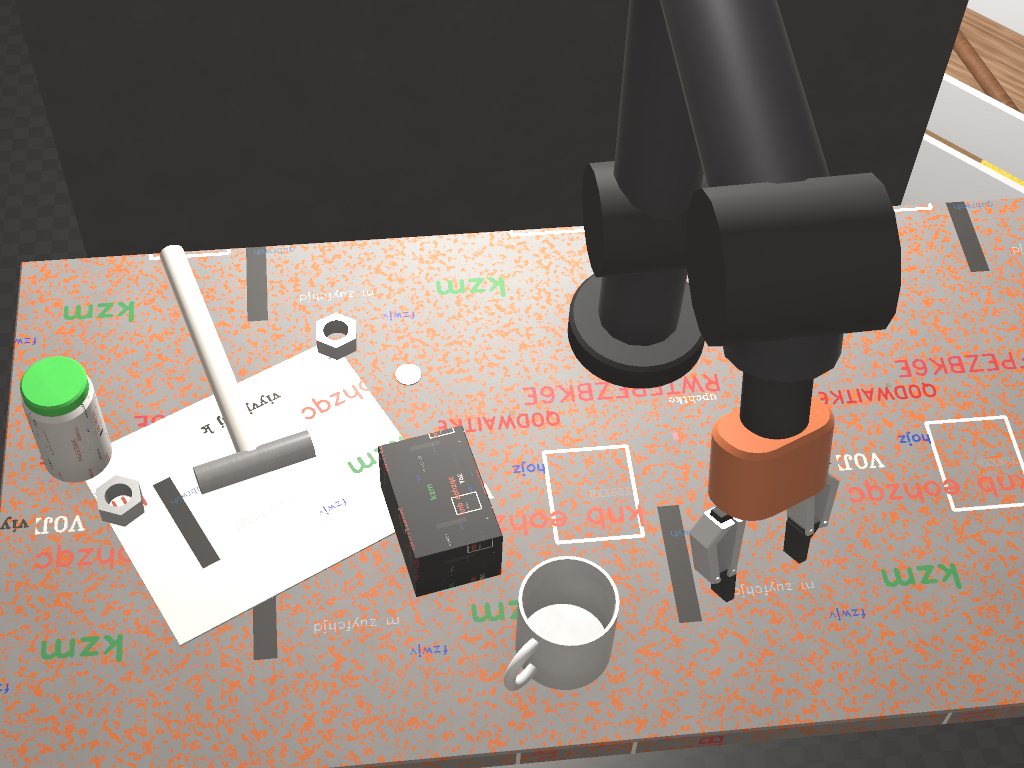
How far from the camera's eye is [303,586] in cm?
142.8

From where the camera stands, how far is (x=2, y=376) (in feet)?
7.617

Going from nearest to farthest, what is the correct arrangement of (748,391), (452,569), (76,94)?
(748,391) → (452,569) → (76,94)

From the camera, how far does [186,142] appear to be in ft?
6.416

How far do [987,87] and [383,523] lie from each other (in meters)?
1.360

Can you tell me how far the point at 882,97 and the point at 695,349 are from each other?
25.31 inches

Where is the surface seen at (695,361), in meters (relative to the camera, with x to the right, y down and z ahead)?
(0.181, -0.022, 1.577)

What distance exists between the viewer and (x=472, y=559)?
139.9 centimetres

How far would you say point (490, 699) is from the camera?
53.92 inches

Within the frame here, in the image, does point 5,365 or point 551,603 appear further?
point 5,365

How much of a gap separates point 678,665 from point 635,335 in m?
0.329

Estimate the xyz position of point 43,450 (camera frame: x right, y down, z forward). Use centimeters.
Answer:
(-42.3, 6.0, 144.4)

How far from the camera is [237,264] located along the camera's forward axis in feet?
5.401

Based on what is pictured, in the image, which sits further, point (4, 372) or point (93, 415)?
point (4, 372)

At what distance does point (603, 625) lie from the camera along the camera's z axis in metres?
1.407

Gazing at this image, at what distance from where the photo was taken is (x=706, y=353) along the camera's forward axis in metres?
1.596

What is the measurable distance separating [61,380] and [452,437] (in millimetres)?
347
